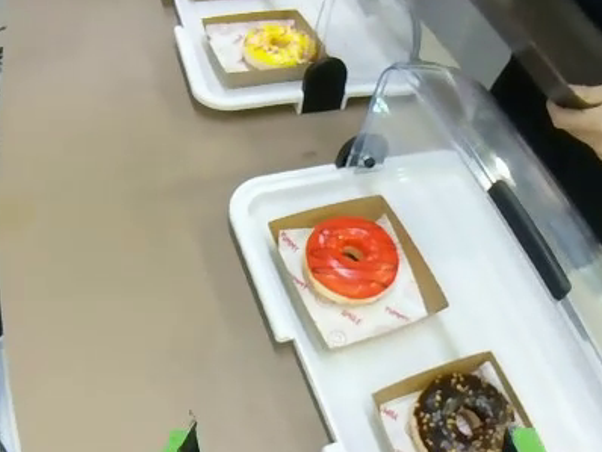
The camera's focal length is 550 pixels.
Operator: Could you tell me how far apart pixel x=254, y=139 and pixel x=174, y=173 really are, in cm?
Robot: 10.4cm
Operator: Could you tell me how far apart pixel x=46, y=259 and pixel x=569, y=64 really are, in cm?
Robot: 59.4cm
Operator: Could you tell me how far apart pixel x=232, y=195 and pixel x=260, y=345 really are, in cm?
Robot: 17.4cm
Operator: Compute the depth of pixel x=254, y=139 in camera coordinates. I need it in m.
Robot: 0.631m
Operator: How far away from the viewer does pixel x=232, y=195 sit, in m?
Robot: 0.577m
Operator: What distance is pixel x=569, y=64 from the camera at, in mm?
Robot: 551mm
